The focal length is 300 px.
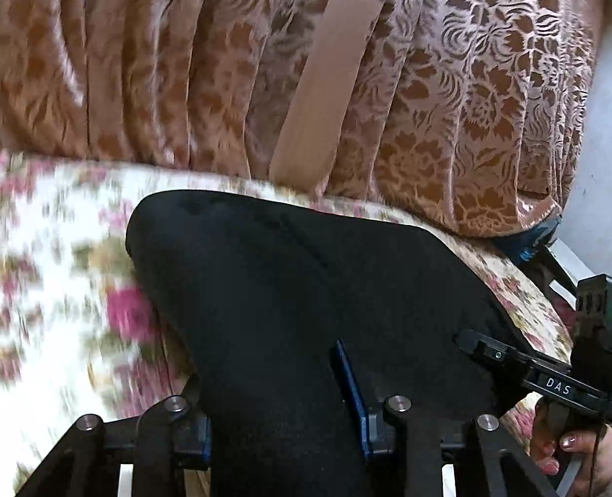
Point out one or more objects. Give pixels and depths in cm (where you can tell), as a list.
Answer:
- black pants (289, 306)
- floral bedspread (18, 277)
- plain beige strip (333, 51): 40.4 cm

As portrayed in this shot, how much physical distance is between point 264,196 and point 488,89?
55.8cm

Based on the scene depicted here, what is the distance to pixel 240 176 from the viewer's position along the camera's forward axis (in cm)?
53.3

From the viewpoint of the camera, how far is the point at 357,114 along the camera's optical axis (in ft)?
1.78

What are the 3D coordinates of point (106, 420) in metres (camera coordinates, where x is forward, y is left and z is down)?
(0.136, 0.124, 0.106)

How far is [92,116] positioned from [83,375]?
408mm

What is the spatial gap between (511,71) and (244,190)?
636 millimetres

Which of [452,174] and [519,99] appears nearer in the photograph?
[519,99]

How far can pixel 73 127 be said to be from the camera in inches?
13.82

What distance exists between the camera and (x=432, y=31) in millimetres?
474

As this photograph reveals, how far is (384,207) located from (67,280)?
2.295ft

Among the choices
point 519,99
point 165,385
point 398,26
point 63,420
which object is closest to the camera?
point 63,420

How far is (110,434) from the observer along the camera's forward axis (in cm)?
5.7

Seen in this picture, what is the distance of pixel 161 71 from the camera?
0.37 m

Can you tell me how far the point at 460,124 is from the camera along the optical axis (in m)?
0.61

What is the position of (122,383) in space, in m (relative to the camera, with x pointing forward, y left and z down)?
(0.165, 0.125, 0.092)

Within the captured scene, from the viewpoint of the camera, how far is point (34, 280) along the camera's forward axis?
18.5 centimetres

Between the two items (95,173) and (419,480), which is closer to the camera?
(419,480)
